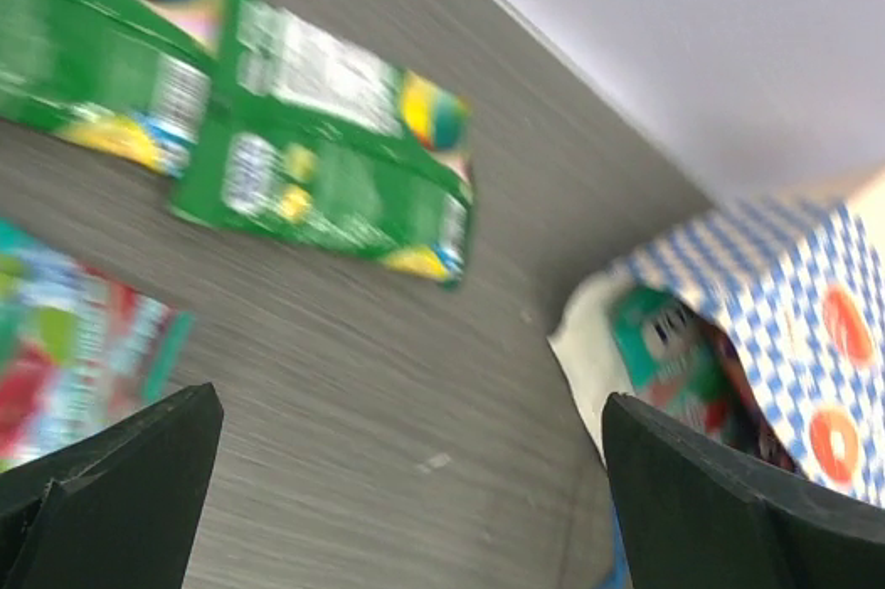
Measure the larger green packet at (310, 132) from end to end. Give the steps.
Physical size ≈ 15.6 cm
Endpoints: (211, 103), (472, 180)
Size in the image = √((472 − 211)² + (180 − 103)²) = 272 px
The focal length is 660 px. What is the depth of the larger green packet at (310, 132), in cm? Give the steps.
Depth = focal length × physical size ÷ size in the image = 660 × 15.6 ÷ 272 = 37.9 cm
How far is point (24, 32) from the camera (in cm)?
27.4
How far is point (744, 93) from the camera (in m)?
0.525
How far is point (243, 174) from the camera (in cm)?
32.7
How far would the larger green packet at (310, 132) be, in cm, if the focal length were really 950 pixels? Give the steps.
Depth = focal length × physical size ÷ size in the image = 950 × 15.6 ÷ 272 = 54.5 cm
